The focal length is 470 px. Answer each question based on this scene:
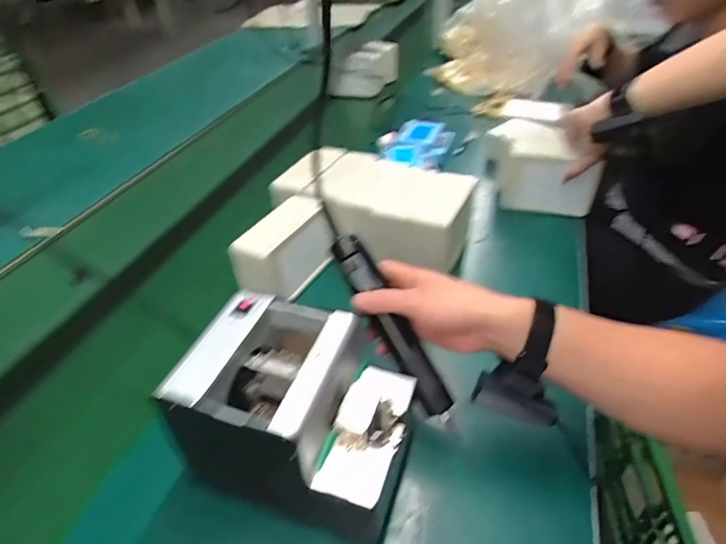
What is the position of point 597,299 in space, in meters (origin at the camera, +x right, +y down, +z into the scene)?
(0.475, 0.056, 0.953)

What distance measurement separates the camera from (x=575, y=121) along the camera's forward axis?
683mm

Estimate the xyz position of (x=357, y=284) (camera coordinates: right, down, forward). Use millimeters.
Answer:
(-6, 13, 479)

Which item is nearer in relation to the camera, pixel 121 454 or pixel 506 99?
pixel 121 454

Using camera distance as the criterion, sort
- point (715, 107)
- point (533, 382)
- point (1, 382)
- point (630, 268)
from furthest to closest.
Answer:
point (630, 268), point (1, 382), point (715, 107), point (533, 382)

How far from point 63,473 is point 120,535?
0.111m

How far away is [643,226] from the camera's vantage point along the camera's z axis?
0.899 m

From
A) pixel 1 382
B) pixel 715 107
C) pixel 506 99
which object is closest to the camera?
pixel 715 107

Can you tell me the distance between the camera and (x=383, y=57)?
1251 millimetres

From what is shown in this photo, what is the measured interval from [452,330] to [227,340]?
0.197 meters

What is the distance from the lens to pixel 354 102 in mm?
1205

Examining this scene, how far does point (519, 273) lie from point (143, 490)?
0.621 metres

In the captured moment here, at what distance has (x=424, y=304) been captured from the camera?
16.73 inches

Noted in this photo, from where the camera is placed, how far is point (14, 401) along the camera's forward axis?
0.612m

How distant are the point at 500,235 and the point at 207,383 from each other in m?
0.513

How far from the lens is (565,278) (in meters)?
0.700

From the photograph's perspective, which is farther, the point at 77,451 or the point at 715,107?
the point at 77,451

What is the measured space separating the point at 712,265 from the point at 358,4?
185.7cm

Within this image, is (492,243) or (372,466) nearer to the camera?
(372,466)

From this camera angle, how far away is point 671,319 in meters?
0.967

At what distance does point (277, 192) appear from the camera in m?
0.678

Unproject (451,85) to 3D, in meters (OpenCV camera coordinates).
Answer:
(0.238, -0.498, 1.258)

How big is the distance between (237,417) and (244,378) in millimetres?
75
